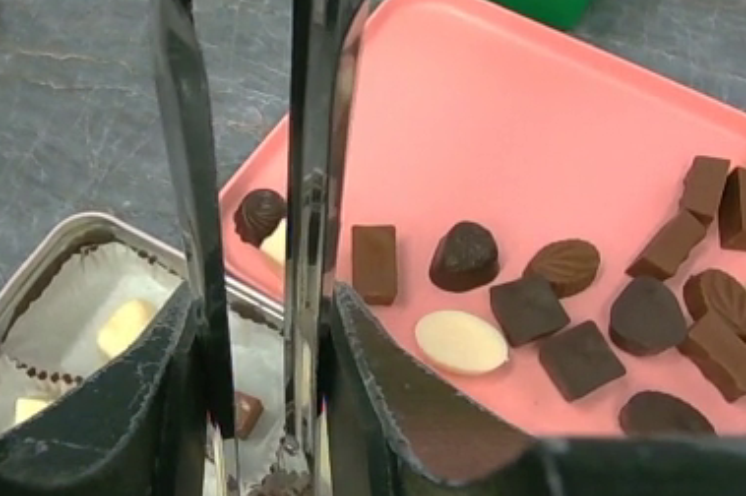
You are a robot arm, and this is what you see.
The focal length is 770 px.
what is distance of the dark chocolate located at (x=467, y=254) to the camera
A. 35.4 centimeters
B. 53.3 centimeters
A. 35.4 centimeters
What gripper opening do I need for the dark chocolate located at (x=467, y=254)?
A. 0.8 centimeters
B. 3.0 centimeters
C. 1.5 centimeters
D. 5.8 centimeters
B. 3.0 centimeters
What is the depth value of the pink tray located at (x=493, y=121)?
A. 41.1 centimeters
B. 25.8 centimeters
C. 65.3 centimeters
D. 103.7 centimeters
A. 41.1 centimeters
